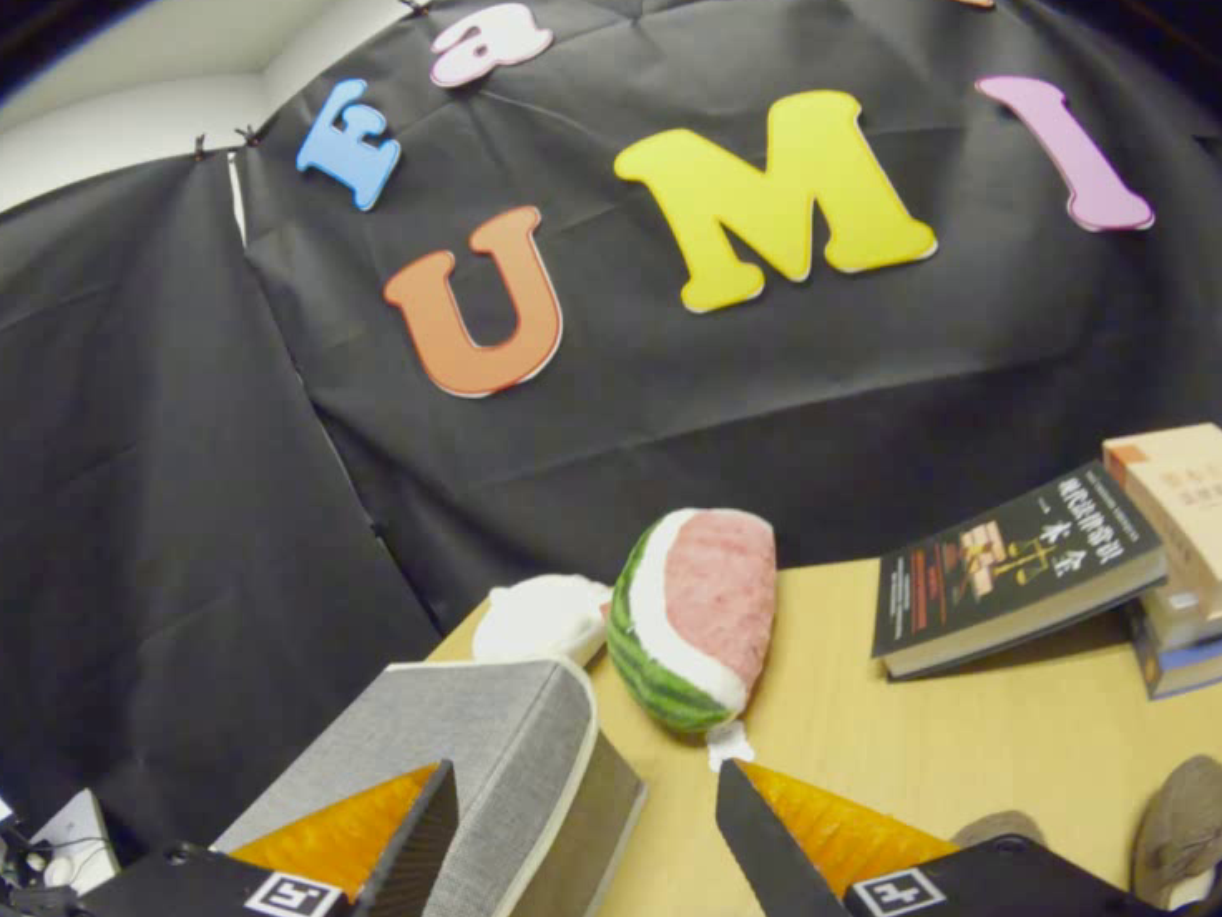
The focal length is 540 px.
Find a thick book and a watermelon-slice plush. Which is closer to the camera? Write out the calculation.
Thick book: at (1048, 559), depth ≈ 33.2 cm
Watermelon-slice plush: at (694, 592), depth ≈ 46.3 cm
Comparison: 33.2 < 46.3
Closer to the camera: thick book
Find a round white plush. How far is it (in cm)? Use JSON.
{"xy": [540, 622], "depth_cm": 57.6}
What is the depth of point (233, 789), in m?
0.724
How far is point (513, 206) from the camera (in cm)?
67.6
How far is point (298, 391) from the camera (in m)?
0.954
